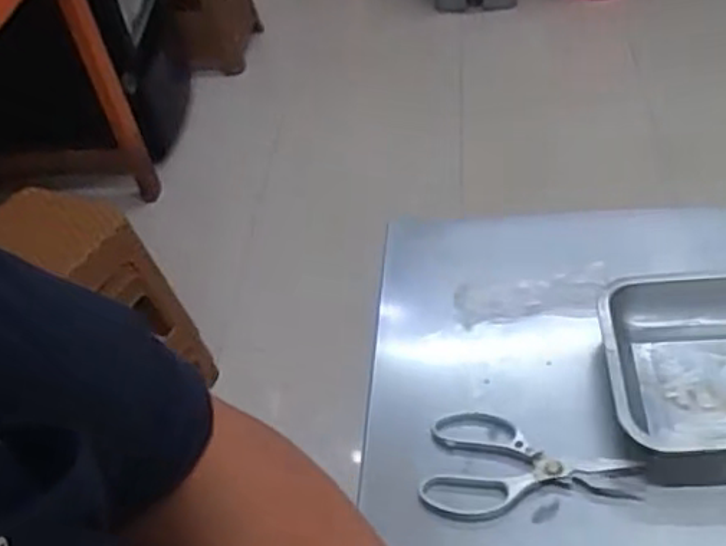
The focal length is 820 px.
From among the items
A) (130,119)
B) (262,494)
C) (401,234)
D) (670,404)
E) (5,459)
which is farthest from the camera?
(130,119)

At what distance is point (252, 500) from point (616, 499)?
416 mm

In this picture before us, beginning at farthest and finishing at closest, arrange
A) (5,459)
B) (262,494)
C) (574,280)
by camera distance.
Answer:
1. (574,280)
2. (262,494)
3. (5,459)

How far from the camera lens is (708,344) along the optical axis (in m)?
0.80

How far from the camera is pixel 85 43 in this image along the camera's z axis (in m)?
2.13

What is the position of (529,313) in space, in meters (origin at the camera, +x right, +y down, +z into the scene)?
(0.180, 0.044, 0.876)

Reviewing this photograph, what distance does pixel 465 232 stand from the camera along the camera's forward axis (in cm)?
107.9

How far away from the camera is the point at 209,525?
15.86 inches

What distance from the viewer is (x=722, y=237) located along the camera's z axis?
943 mm

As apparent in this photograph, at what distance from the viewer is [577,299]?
0.88 metres

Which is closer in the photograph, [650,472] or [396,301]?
[650,472]

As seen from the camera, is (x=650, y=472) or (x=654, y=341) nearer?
(x=650, y=472)

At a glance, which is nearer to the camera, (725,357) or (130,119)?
(725,357)

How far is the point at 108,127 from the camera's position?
7.267 ft

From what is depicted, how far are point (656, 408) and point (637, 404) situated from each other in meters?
0.07

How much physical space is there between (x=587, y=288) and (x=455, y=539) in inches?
12.49

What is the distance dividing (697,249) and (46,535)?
82.9 centimetres

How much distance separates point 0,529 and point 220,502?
0.473 feet

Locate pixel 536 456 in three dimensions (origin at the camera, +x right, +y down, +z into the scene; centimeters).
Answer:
(15.9, 16.7, 73.8)

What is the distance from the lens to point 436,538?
719 mm

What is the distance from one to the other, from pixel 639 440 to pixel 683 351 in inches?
6.11

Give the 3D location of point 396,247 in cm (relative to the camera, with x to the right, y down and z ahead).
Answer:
(4.5, -3.4, 110.9)

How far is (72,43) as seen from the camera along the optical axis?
2.11m
